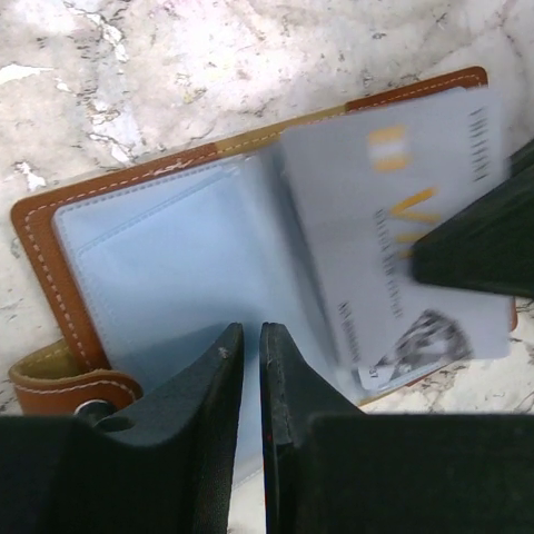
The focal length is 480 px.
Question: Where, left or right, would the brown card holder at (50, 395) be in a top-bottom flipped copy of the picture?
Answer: left

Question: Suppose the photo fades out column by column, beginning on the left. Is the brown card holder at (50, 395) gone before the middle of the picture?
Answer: yes

